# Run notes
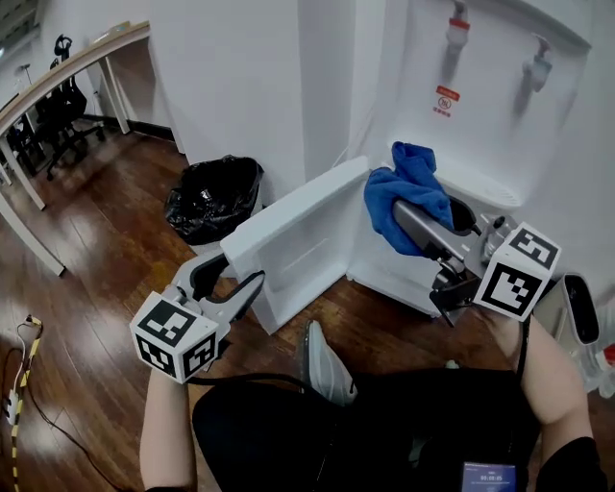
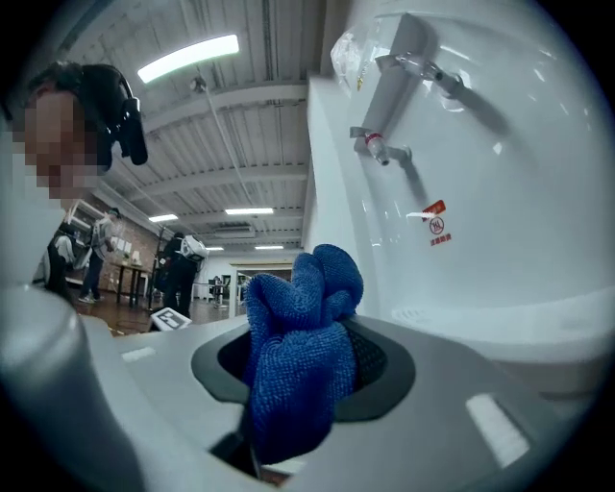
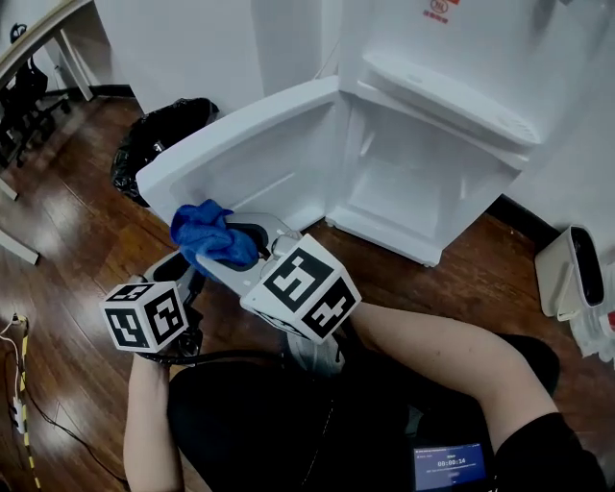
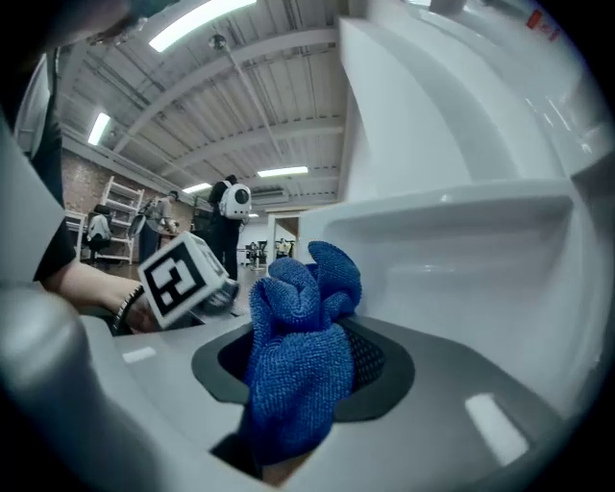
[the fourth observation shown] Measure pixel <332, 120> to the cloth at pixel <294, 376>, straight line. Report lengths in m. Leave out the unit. 3.13
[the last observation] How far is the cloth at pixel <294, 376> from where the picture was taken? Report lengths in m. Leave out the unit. 0.06
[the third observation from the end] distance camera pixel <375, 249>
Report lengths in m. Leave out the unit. 0.21
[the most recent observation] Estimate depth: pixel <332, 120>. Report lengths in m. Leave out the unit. 2.15
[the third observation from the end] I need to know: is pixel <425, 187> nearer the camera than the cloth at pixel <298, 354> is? no
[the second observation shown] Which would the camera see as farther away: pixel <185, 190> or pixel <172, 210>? pixel <172, 210>
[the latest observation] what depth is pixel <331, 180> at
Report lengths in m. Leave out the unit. 3.84
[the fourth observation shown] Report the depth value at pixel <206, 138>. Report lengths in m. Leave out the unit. 2.40
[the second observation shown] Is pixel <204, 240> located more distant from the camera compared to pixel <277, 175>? yes
